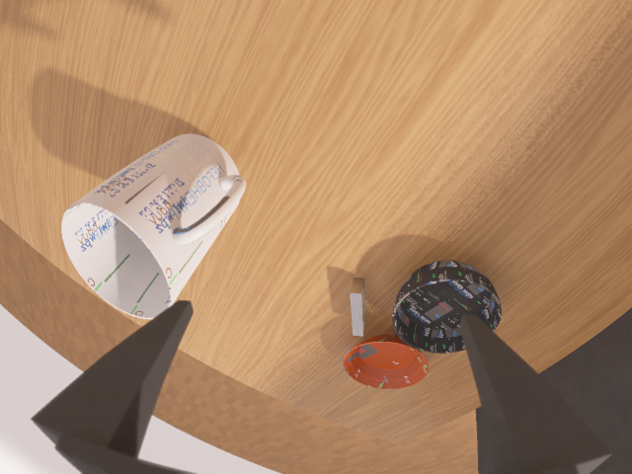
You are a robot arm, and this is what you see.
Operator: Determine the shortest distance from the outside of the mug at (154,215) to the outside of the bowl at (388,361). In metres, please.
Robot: ~0.18 meters
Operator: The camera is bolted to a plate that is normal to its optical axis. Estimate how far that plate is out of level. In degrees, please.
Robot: ~38°
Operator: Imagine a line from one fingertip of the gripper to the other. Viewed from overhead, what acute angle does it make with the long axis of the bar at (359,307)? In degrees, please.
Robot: ~83°
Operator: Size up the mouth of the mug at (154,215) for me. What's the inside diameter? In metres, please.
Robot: ~0.10 meters
